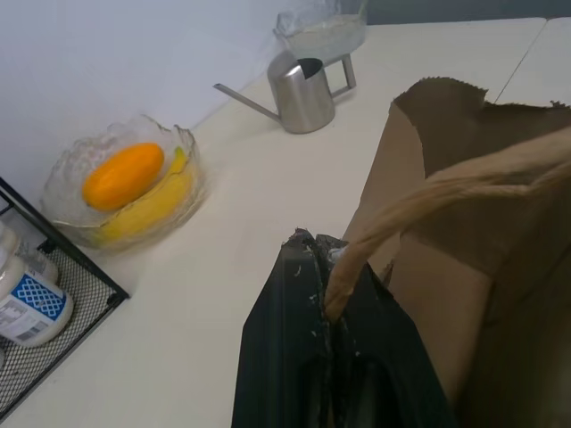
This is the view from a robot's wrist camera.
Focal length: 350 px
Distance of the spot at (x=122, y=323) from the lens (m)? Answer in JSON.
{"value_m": 0.330}

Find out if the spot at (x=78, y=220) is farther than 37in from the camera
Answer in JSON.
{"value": false}

